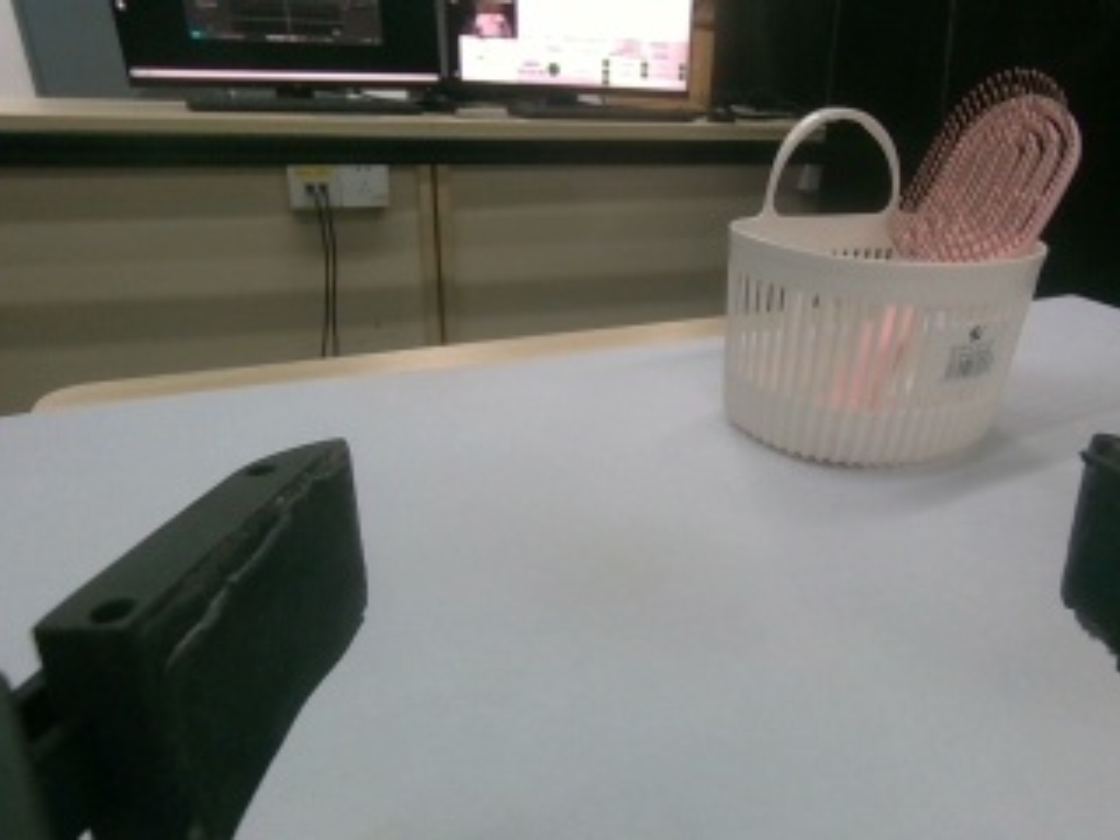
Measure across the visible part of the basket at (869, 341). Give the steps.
True span ≈ 13.9 cm
Edge pixels: (731, 252), (1014, 346)
Span in the image = √((1014 − 731)² + (346 − 252)²) = 298 px
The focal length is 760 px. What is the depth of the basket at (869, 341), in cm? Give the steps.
Distance from the camera = focal length × true span / span in the image = 760 × 13.9 / 298 = 35.4 cm
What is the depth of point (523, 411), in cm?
39.9
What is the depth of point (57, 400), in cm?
44.6
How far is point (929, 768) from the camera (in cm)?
20.6
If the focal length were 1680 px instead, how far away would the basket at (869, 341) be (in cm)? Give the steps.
Distance from the camera = focal length × true span / span in the image = 1680 × 13.9 / 298 = 78.4 cm
